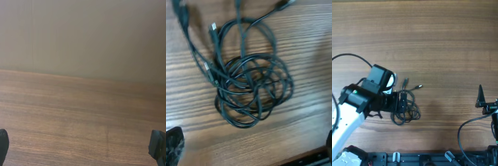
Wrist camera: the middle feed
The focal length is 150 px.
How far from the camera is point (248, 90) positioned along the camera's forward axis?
8.95 inches

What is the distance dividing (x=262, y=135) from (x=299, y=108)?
80mm

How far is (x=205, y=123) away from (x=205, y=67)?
8.6cm

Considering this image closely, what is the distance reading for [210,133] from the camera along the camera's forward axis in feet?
0.768

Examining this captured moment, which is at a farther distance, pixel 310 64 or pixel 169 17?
pixel 310 64

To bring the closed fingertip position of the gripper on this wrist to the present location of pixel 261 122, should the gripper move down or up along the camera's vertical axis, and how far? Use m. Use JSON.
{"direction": "down", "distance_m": 0.033}

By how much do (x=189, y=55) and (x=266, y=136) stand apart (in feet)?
0.581

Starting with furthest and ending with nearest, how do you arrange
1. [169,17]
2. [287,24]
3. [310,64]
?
[310,64] → [287,24] → [169,17]

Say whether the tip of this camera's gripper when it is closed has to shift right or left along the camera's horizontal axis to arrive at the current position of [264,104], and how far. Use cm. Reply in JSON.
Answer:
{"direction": "right", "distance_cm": 2.1}

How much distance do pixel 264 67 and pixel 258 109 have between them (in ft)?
0.210

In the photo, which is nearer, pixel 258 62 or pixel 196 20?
pixel 196 20

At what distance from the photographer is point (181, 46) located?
0.196m

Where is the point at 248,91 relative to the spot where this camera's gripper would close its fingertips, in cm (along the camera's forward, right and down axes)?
(12.0, -0.4, -2.2)

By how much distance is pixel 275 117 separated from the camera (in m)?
0.252

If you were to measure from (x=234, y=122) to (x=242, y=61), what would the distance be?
9.4 cm

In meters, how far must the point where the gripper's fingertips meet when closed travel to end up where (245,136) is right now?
0.163

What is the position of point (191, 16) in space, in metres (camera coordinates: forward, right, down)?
(0.191, -0.072, -0.083)

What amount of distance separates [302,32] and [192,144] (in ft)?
0.791

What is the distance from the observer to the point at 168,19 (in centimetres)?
18.6

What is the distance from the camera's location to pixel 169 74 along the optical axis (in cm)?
20.1

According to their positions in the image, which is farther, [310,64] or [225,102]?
[310,64]

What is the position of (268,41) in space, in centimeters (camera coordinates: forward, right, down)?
(21.8, 2.9, -6.1)

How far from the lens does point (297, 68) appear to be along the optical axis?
0.782ft

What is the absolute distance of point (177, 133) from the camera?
0.090m

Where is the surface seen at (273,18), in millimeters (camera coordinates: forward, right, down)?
(212, 35, -92)

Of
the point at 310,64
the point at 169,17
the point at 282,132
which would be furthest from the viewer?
the point at 282,132

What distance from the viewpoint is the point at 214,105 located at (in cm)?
22.5
